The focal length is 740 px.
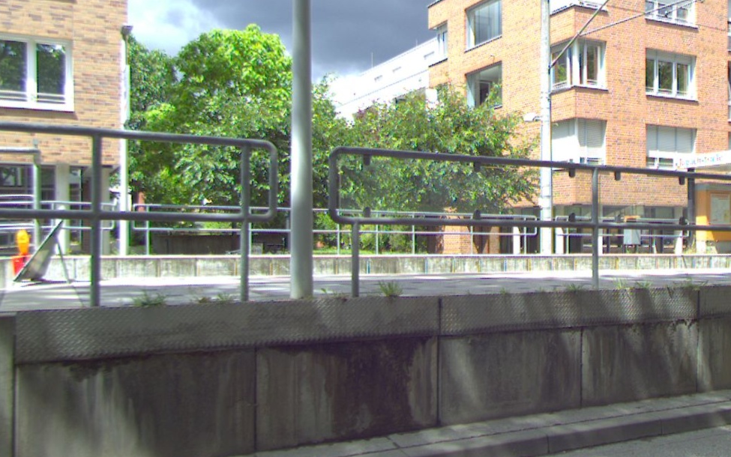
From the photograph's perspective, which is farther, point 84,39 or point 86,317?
point 84,39

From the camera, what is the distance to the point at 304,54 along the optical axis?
4698 millimetres

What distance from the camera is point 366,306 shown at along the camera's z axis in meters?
4.60

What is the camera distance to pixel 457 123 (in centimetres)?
2292

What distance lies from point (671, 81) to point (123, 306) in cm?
2766

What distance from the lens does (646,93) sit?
26761 millimetres

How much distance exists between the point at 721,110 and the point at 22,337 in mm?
29841

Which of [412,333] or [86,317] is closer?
[86,317]

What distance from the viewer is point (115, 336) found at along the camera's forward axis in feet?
13.3

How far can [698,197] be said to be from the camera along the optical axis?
19753 millimetres

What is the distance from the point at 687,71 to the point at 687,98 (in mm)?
1165

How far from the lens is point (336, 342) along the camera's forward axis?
14.8 ft

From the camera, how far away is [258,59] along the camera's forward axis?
111 feet

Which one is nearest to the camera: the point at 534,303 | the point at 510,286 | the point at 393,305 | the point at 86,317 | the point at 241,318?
the point at 86,317

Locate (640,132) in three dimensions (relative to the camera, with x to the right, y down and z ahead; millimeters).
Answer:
(10392, -3491, 26841)

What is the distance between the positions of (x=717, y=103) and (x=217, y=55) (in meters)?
20.2

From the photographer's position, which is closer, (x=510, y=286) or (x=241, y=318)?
(x=241, y=318)

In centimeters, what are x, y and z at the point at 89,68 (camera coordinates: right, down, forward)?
(-680, -383, 1934)

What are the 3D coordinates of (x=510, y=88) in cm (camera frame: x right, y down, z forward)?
(576, -532, 2872)

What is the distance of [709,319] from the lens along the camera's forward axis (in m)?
5.84

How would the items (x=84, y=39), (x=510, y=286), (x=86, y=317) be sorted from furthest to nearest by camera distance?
1. (x=84, y=39)
2. (x=510, y=286)
3. (x=86, y=317)

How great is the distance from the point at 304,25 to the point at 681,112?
86.4 ft

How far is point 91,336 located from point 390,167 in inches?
734
